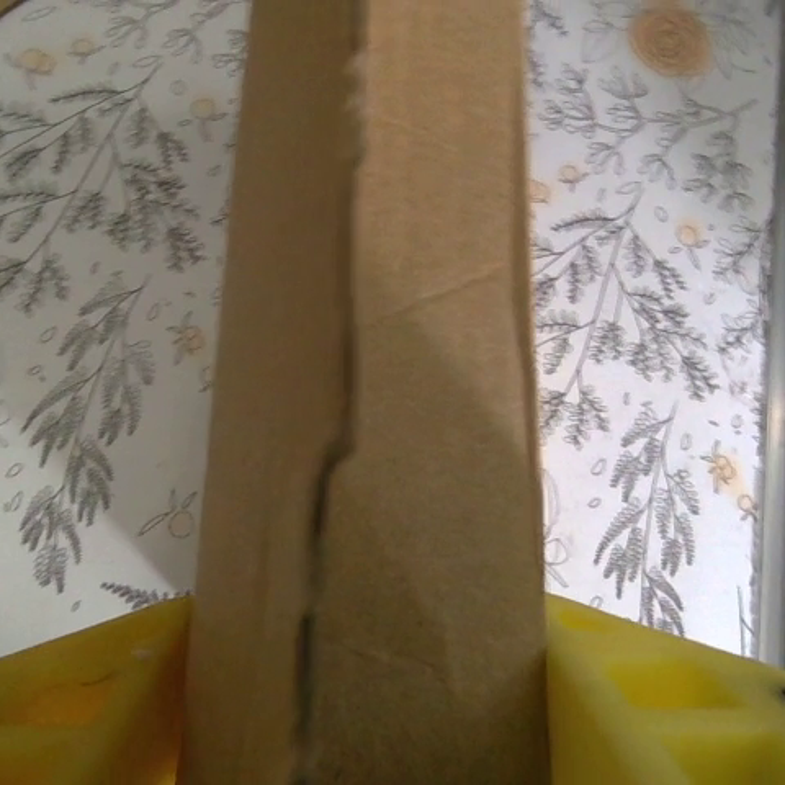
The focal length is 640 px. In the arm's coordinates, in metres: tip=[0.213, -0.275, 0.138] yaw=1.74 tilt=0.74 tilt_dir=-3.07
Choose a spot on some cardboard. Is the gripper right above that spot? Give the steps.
Cardboard: pixel (367, 633)
Spot straight below the gripper: (358, 626)
Offset right in the image ~ -0.002 m
Offset up in the image ~ 0.001 m
Image right, in the arm's axes = (cos(yaw), sin(yaw)) = (cos(1.74), sin(1.74)) = (-0.168, 0.986)
Image up, in the arm's axes = (-sin(yaw), cos(yaw)) = (-0.986, -0.168)
Move = offset right * image right + offset up * image up = -0.002 * (-0.168, 0.986) + 0.001 * (-0.986, -0.168) = (-0.001, -0.002) m
Target = tip + move = (0.213, -0.275) + (-0.001, -0.002) = (0.212, -0.277) m
Distance to move = sqrt((-0.001)**2 + (-0.002)**2) = 0.002 m
Lined up (within 0.02 m)? 0.002 < 0.02, so yes
